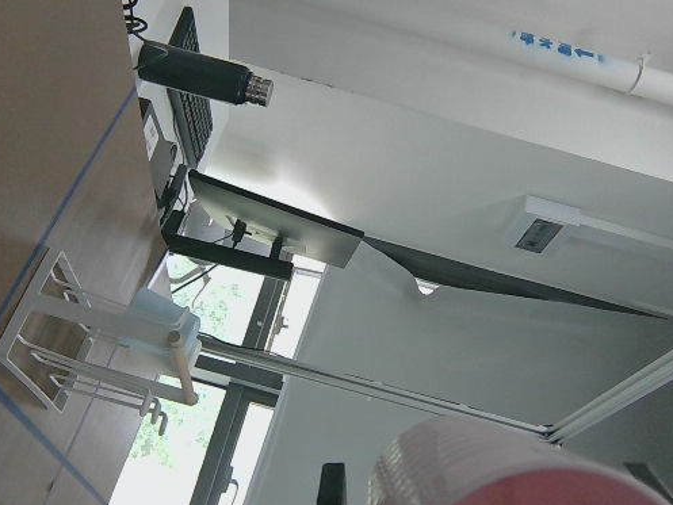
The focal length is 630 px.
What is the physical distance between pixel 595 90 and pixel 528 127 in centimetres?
38.1

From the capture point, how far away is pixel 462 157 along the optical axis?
256.8cm

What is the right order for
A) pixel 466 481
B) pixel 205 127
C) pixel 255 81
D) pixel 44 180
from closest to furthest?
pixel 466 481
pixel 44 180
pixel 255 81
pixel 205 127

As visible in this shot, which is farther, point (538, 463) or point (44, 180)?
point (44, 180)

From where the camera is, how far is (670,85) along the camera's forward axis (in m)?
2.452

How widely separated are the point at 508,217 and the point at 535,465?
107.65 inches

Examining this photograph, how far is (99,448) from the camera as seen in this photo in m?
1.096

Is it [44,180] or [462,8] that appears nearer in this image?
[44,180]

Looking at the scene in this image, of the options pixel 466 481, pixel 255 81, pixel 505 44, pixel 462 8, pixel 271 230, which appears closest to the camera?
pixel 466 481

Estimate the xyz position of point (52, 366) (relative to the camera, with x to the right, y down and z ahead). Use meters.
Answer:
(-0.353, 0.141, 0.780)

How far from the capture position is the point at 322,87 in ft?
7.918

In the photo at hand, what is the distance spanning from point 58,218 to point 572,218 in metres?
2.345

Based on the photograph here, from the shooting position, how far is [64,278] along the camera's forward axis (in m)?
0.759

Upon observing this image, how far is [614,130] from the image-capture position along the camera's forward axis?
2.491m

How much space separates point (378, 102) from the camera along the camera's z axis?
94.89 inches

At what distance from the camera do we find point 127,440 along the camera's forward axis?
1.286m

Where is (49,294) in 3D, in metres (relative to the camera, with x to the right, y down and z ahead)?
(-0.325, 0.047, 0.710)

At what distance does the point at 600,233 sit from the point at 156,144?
86.07 inches

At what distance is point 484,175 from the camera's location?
8.644 feet

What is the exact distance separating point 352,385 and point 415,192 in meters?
1.519

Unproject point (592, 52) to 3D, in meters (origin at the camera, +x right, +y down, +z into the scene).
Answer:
(1.000, -0.784, 2.466)

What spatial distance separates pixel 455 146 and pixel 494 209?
1.400 feet

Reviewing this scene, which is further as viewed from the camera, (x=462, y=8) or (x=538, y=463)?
(x=462, y=8)
